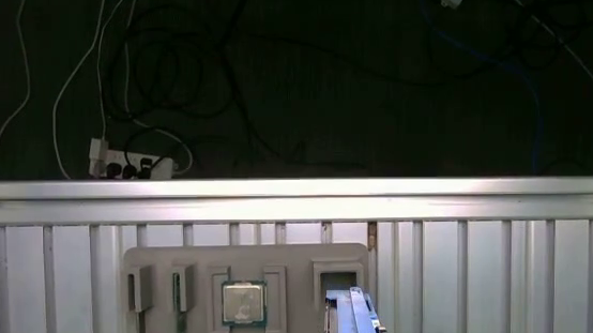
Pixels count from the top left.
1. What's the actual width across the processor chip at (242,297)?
34 mm
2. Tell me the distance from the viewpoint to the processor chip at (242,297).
346 mm
